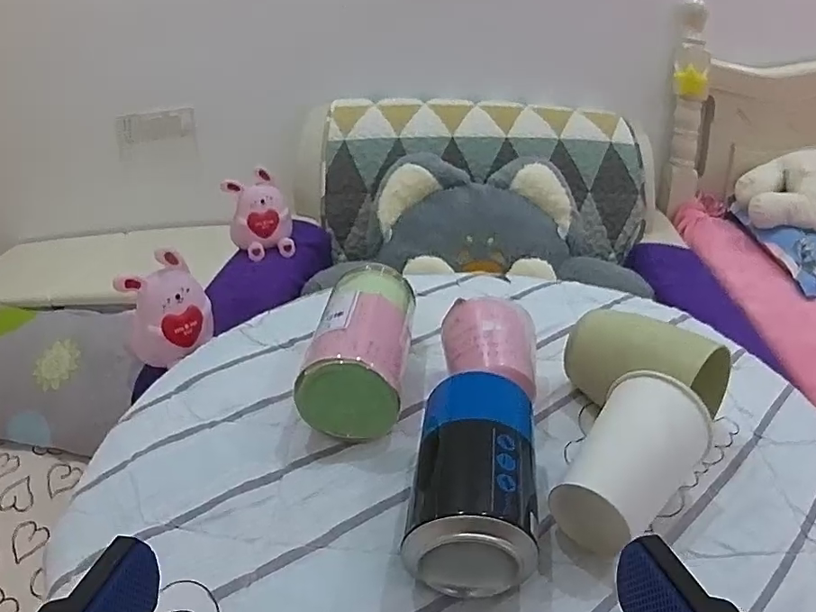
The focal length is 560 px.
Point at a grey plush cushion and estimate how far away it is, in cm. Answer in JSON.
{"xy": [43, 379], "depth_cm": 96.1}
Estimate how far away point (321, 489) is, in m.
0.319
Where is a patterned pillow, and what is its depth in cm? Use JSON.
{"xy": [593, 150], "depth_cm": 100.5}
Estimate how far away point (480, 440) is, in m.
0.266
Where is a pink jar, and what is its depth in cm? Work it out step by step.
Position in the image: (488, 334)
Opposite edges: (443, 348), (534, 348)
Apparent size = 534 - 443 = 91 px
Actual size ≈ 6.1 cm
Depth = focal length × actual size / apparent size = 560 × 6.1 / 91 = 37.5 cm
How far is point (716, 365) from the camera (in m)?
0.327
